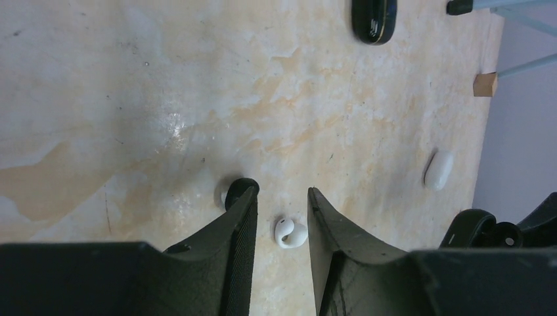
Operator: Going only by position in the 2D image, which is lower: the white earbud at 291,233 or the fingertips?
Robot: The white earbud at 291,233 is lower in the 2D image.
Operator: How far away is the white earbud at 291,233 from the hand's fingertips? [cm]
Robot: The separation between the fingertips and the white earbud at 291,233 measures 8 cm.
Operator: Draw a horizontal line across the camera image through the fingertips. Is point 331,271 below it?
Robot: Yes.
